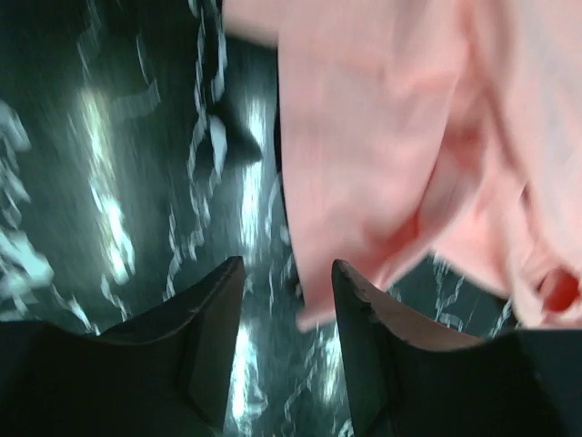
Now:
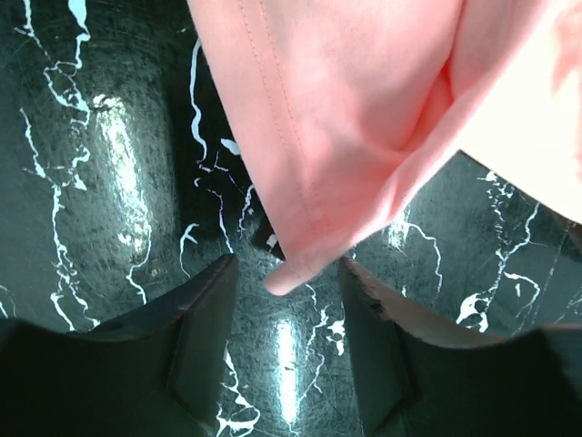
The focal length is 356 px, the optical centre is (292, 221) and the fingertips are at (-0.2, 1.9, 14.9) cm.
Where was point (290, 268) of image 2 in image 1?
[314, 314]
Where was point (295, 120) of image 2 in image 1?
[327, 224]
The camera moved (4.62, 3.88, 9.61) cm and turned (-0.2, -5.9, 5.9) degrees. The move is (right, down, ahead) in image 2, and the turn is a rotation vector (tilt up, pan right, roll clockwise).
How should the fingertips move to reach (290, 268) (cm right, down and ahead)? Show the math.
In image 1: (314, 314)
Lens distortion: small
With the camera's turn undone = (314, 314) rotated by (0.2, 5.9, -5.9) degrees = (361, 309)
Parallax in x = 361 − 290 = 71 px
Pixels from centre = 361 − 292 = 69 px
Depth = (focal length × move right − pixels from centre × move ahead) / parallax = (356 × 4.62 − 69 × 9.61) / 71 = (1644.72 − 663.09) / 71 = 981.63 / 71 = 13.8 cm
Right of the camera = (x − centre x) × depth / focal length = (290 − 292) × 13.8 / 356 = -0.1 cm
Down from the camera = (y − centre y) × depth / focal length = (268 − 221) × 13.8 / 356 = 1.8 cm
Offset = (right, down, depth) − fingertips = (-0.1, 1.8, 13.8) − (-0.2, 1.9, 14.9) = (0.1, -0.1, -1.1) cm
Is that point where the fingertips would close? yes
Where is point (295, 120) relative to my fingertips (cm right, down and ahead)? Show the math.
In image 1: (327, 224)
Lens distortion: small
With the camera's turn undone = (327, 224) rotated by (0.2, 5.9, -5.9) degrees = (365, 217)
Parallax in y = 217 − 120 = 97 px
Pixels from centre = 217 − 221 = -4 px
Depth = (focal length × move down − pixels from centre × move ahead) / parallax = (356 × 3.88 − (-4) × 9.61) / 97 = (1381.28 − (-38.44)) / 97 = 1419.72 / 97 = 14.6 cm
Right of the camera = (x − centre x) × depth / focal length = (295 − 292) × 14.6 / 356 = 0.1 cm
Down from the camera = (y − centre y) × depth / focal length = (120 − 221) × 14.6 / 356 = -4.1 cm
Offset = (right, down, depth) − fingertips = (0.1, -4.1, 14.6) − (-0.2, 1.9, 14.9) = (0.3, -6.0, -0.3) cm
Is that point where the fingertips would close? no
